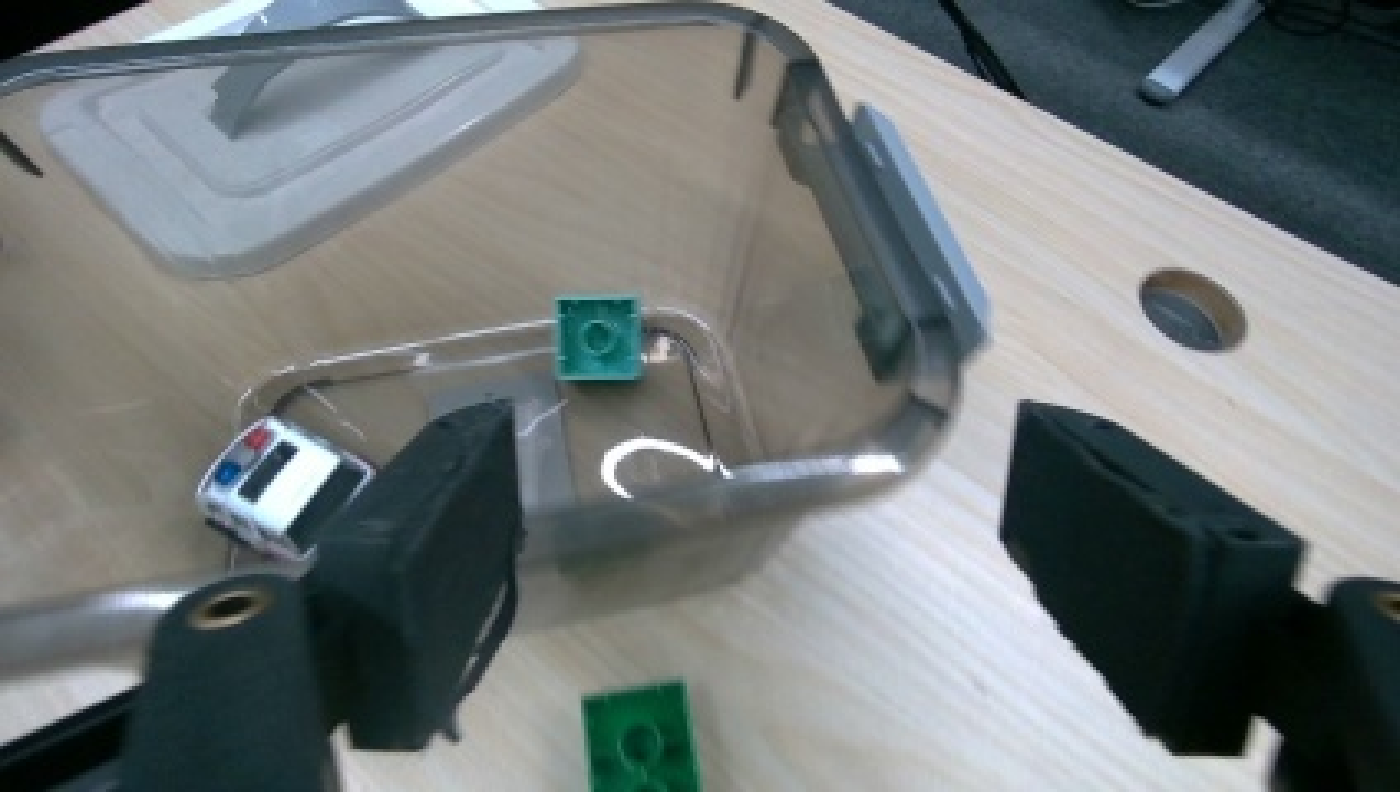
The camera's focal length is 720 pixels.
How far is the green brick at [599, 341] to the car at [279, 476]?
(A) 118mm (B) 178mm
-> A
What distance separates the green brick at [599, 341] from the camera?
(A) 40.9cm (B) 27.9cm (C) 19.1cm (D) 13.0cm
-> B
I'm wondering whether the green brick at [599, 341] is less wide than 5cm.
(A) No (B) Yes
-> B
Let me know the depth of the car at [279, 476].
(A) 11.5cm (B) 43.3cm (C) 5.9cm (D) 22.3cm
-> D
